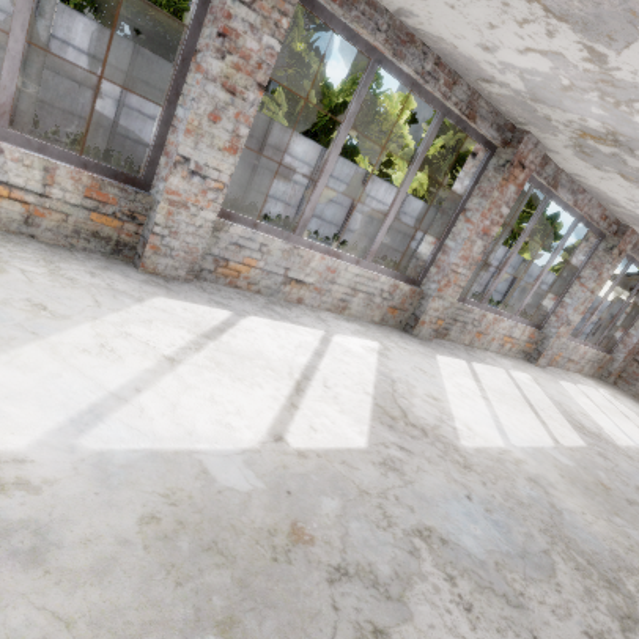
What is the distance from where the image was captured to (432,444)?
431 centimetres

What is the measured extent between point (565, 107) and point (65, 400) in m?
5.66

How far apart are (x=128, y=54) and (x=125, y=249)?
1538 cm

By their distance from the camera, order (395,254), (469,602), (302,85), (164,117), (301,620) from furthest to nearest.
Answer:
(395,254) > (302,85) > (164,117) > (469,602) > (301,620)

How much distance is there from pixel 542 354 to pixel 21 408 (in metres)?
10.7

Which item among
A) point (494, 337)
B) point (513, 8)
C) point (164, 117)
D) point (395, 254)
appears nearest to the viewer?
point (513, 8)

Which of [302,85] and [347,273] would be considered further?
[302,85]

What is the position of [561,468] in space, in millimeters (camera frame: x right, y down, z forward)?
(2578, 1616, 5337)

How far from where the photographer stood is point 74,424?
95.6 inches

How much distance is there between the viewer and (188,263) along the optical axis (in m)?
5.27

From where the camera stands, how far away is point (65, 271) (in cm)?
416

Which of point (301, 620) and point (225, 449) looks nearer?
point (301, 620)

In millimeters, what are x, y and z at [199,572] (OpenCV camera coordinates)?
(-491, 1033, 1921)

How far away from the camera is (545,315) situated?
11.2 metres

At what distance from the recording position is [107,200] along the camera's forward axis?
474 cm

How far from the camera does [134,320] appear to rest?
12.8 ft

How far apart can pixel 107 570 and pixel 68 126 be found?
18783 mm

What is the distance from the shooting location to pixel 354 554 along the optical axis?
8.09ft

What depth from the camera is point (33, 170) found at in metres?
4.30

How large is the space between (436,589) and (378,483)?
84 cm

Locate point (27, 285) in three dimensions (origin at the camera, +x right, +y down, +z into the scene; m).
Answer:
(-2.11, -0.23, 3.61)

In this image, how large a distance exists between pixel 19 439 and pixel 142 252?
10.1 feet

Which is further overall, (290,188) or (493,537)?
(290,188)
